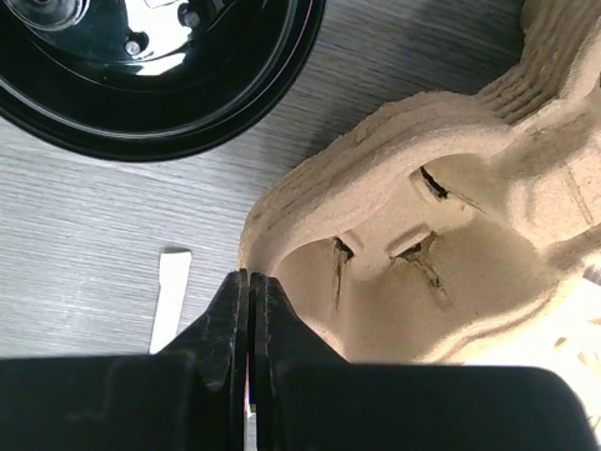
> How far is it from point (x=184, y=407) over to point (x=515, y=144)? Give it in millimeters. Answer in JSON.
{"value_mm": 123}
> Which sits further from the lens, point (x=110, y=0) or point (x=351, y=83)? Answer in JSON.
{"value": "point (x=351, y=83)"}
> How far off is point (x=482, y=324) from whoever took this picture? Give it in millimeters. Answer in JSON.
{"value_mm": 169}
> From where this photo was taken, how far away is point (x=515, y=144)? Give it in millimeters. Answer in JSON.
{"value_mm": 134}
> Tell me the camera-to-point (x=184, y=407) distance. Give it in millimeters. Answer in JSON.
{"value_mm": 36}
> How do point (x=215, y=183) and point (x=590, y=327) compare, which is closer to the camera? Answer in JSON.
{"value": "point (x=215, y=183)"}
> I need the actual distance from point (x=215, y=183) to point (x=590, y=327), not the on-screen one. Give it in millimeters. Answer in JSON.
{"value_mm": 199}
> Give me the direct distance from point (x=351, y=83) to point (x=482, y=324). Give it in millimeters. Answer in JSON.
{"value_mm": 99}
